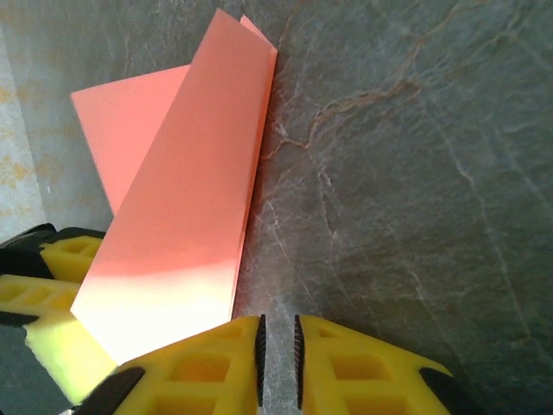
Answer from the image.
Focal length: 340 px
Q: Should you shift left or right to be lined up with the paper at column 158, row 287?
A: Left!
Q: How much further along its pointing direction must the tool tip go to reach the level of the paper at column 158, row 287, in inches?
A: 0.6 inches.
